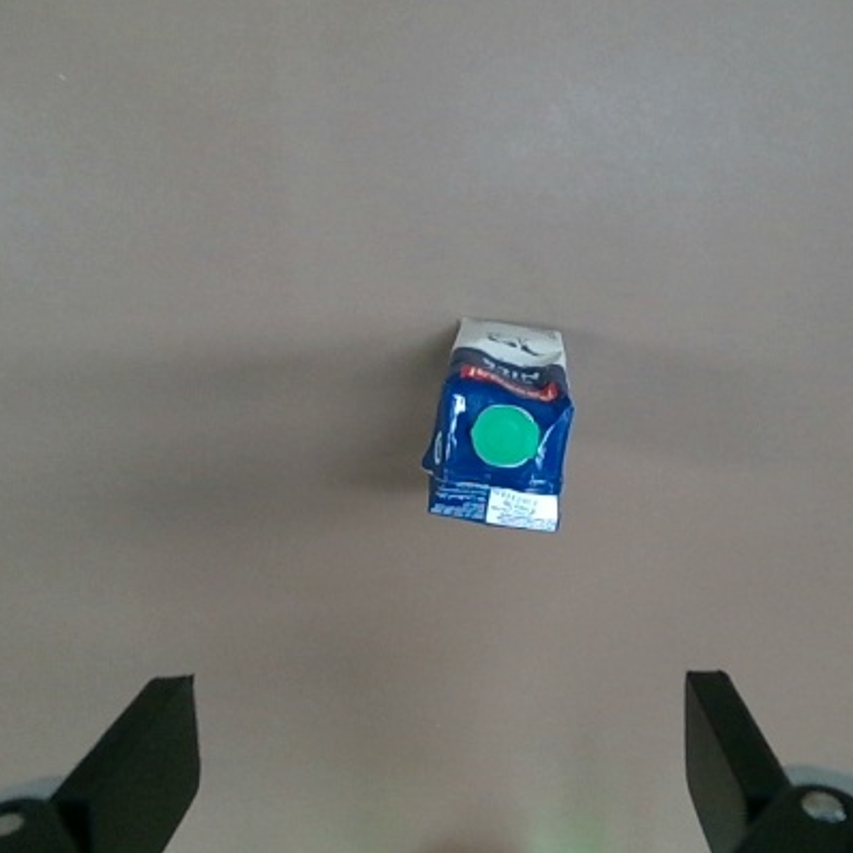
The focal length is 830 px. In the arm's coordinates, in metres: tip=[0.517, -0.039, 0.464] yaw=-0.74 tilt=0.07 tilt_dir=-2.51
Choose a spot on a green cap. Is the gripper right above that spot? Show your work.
Green cap: at (506, 436)
Spot straight below the gripper: (476, 402)
Gap right in the image ≈ 0.014 m
Gap up in the image ≈ -0.016 m
Image right, in the arm's axes = (cos(yaw), sin(yaw)) = (cos(-0.74), sin(-0.74)) = (0.738, -0.674)
Image up, in the arm's axes = (-sin(yaw), cos(yaw)) = (0.674, 0.738)
Move = gap right * image right + gap up * image up = 0.014 * (0.738, -0.674) + (-0.016) * (0.674, 0.738) = (0.000, -0.021) m
Target = tip + move = (0.517, -0.039) + (0.000, -0.021) = (0.517, -0.060) m
Length of the move = sqrt(0.000^2 + (-0.021)^2) = 0.021 m
Lined up (within 0.02 m)? 0.021 >= 0.02, so no
